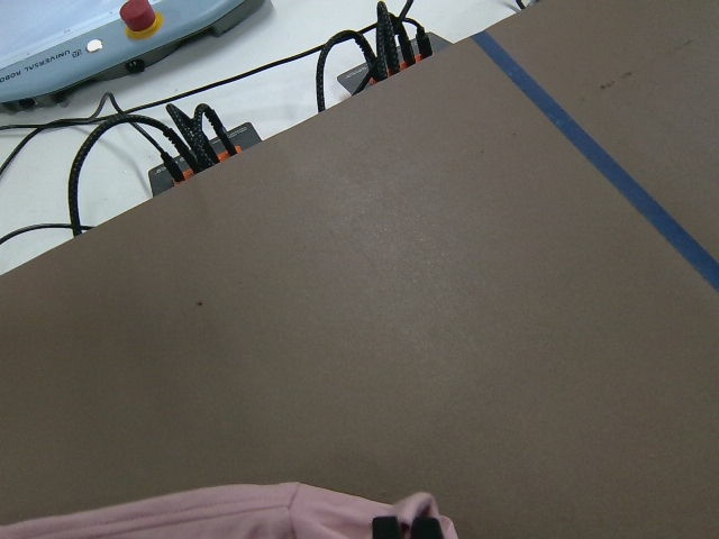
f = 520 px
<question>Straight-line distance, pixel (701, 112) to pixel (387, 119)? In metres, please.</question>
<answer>About 0.168 metres</answer>
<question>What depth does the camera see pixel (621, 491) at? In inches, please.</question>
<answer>About 7.9 inches</answer>
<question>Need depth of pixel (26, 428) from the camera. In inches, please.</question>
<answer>About 9.7 inches</answer>
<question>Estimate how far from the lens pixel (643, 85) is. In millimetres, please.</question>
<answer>About 288 millimetres</answer>
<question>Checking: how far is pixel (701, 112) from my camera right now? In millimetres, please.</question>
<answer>About 275 millimetres</answer>
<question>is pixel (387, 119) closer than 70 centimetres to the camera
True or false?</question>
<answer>True</answer>
